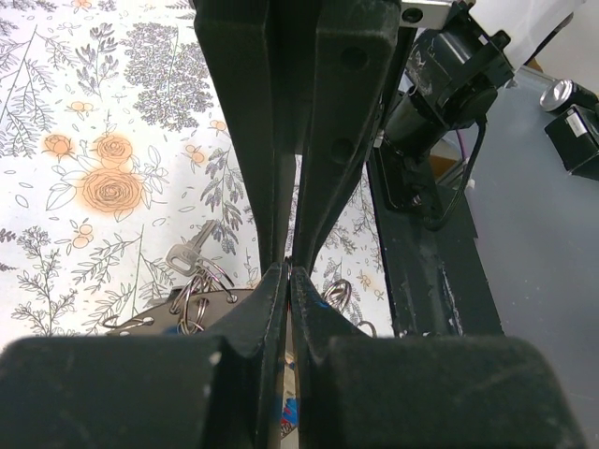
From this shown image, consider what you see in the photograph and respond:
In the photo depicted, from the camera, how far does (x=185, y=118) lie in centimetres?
34.1

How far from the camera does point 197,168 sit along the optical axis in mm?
317

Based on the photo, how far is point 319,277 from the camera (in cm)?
30.6

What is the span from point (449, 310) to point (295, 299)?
0.28 m

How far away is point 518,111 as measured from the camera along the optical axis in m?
0.60

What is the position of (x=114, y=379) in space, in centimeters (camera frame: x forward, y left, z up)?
(3.1, 1.5, -1.3)

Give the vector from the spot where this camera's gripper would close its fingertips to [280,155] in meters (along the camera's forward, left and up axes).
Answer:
(-0.006, 0.003, 0.046)

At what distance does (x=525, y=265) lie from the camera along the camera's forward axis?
411 mm

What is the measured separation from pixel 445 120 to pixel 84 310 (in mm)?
342

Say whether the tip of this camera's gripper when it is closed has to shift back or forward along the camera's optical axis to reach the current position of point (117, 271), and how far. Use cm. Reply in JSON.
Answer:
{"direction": "forward", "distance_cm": 10.1}

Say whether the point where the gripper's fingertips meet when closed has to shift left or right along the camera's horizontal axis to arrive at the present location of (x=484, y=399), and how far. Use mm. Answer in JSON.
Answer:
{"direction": "right", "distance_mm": 17}

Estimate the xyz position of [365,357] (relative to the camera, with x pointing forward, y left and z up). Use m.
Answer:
(0.032, -0.007, -0.012)

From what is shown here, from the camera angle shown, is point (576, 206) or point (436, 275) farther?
point (576, 206)

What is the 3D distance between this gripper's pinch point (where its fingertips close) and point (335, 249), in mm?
181

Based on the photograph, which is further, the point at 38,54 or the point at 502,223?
the point at 502,223

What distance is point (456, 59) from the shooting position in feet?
1.02

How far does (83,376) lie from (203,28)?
0.10 metres

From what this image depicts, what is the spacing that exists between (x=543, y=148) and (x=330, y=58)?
610mm

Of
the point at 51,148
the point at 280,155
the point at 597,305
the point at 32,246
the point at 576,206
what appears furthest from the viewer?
the point at 576,206

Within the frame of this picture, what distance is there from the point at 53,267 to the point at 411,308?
279mm

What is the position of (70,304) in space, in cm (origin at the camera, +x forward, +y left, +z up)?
(23.0, 14.0, -4.8)

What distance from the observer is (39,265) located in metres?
0.23

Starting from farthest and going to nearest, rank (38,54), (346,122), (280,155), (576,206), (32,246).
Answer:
(576,206)
(38,54)
(32,246)
(280,155)
(346,122)

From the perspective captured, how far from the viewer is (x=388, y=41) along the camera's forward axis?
9.5 cm

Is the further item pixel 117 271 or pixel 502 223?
pixel 502 223

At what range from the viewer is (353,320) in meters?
0.29

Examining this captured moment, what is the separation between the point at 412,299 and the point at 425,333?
0.100 feet
